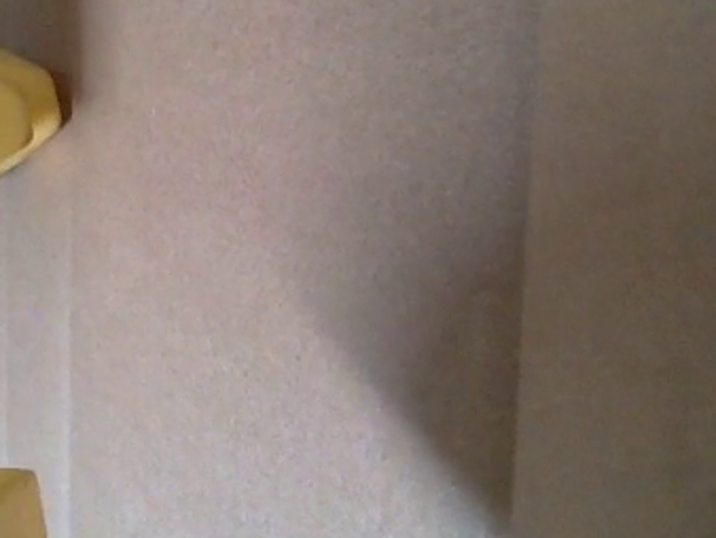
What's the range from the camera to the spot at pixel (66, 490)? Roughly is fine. I'd estimate 0.22 m.
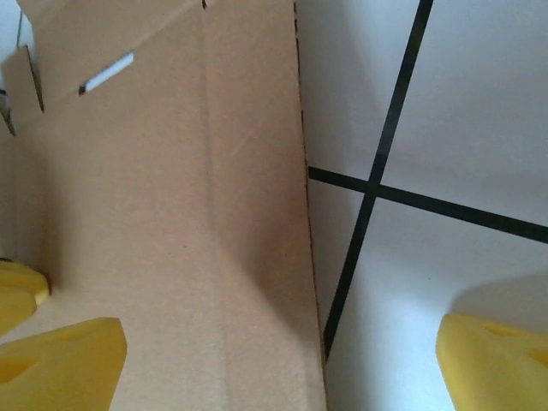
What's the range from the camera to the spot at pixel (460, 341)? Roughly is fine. I'd estimate 0.08 m.
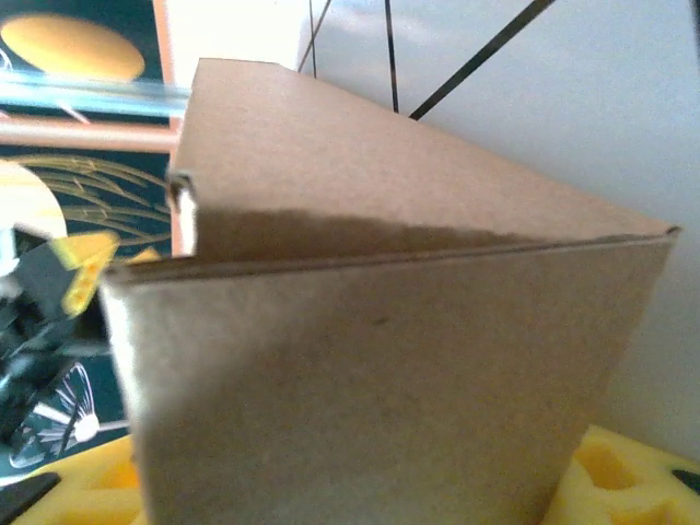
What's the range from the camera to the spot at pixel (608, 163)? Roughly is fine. I'd estimate 0.08 m.
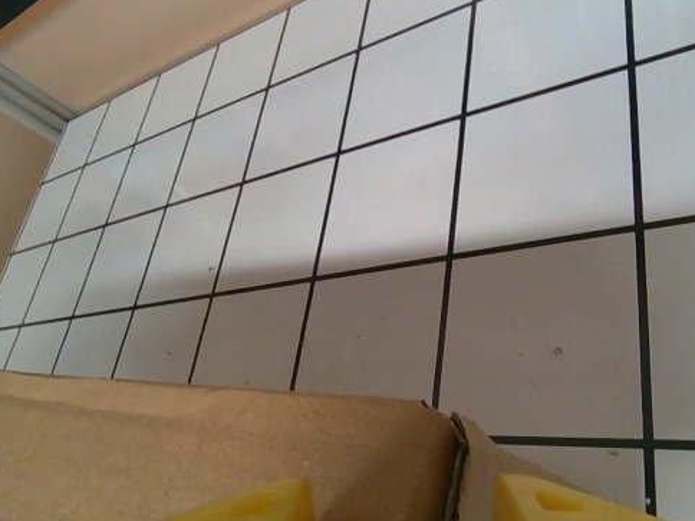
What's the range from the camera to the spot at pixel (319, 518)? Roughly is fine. I'd estimate 0.09 m.
